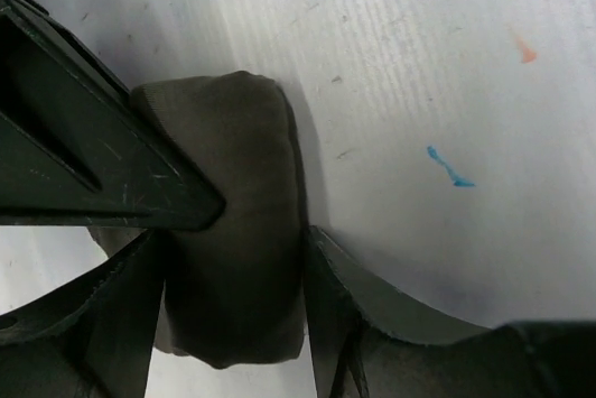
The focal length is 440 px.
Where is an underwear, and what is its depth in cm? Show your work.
Pixel: (244, 157)
Edges: (211, 78), (239, 362)
Span in pixels = √((239 - 211)² + (362 - 78)²) = 285 px
Real span ≈ 9.2 cm
Distance from the camera = focal length × real span / span in pixels = 440 × 9.2 / 285 = 14.2 cm
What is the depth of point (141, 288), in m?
0.110
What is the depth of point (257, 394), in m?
0.176
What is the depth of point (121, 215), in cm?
13.1
